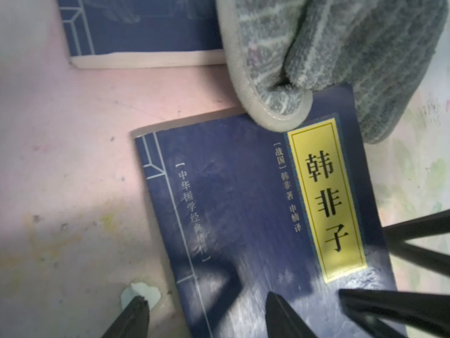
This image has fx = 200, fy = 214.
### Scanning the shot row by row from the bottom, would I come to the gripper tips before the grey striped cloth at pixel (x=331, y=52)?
yes

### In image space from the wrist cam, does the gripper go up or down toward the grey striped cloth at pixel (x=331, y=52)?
up

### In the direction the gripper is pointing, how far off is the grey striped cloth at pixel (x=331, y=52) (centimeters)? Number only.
5.0

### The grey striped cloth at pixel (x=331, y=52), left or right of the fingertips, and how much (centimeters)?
5.9 right

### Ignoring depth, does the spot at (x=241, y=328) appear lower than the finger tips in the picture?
yes

